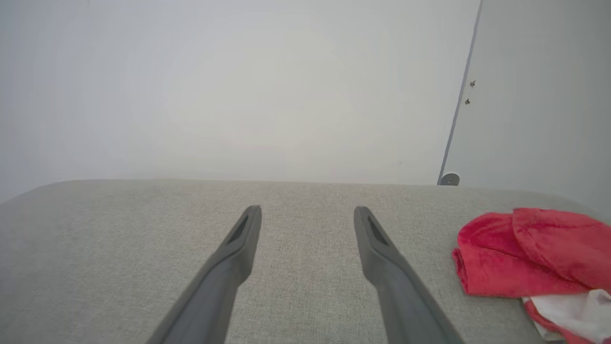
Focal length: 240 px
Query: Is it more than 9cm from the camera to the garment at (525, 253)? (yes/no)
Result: yes
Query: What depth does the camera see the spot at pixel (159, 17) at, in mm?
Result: about 480mm
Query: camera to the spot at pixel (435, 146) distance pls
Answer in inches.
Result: about 21.3in
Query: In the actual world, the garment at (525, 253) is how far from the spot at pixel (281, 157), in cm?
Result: about 49.9cm
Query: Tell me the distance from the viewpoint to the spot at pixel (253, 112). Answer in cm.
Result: about 56.5cm
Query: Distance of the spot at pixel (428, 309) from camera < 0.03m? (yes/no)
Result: no
